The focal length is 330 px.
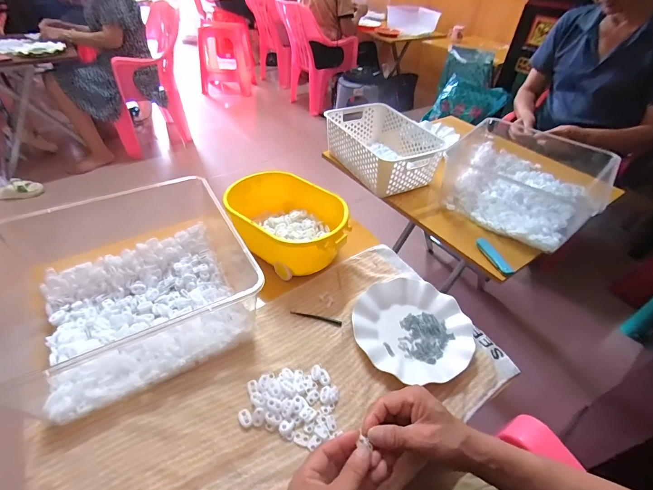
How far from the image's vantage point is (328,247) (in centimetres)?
54.6

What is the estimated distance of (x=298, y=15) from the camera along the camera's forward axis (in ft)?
6.834

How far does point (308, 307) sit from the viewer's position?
559mm

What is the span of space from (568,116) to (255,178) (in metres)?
1.152

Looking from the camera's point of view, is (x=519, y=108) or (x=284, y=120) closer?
(x=519, y=108)

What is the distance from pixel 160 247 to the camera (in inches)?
23.49

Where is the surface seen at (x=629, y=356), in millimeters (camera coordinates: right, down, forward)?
(1123, 412, 1233)

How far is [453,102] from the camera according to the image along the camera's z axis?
1.447 meters

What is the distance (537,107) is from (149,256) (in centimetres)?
143.0

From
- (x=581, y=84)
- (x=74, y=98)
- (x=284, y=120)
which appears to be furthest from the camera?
(x=284, y=120)

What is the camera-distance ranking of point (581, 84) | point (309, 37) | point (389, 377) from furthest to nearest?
1. point (309, 37)
2. point (581, 84)
3. point (389, 377)

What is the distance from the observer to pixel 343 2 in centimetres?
204.8

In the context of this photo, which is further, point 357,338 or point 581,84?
point 581,84

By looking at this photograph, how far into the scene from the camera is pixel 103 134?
6.000 feet

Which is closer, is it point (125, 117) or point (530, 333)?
point (530, 333)

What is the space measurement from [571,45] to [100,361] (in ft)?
5.014

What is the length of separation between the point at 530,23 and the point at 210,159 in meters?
1.645

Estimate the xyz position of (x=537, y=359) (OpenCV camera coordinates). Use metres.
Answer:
(0.734, 0.399, 1.155)

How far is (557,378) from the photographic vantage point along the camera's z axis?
1.127 m

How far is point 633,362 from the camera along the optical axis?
122.5 centimetres

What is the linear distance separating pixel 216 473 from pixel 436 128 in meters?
1.100

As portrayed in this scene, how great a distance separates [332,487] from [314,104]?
2474 mm

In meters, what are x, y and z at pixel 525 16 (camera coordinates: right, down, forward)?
(0.849, -0.975, 1.416)
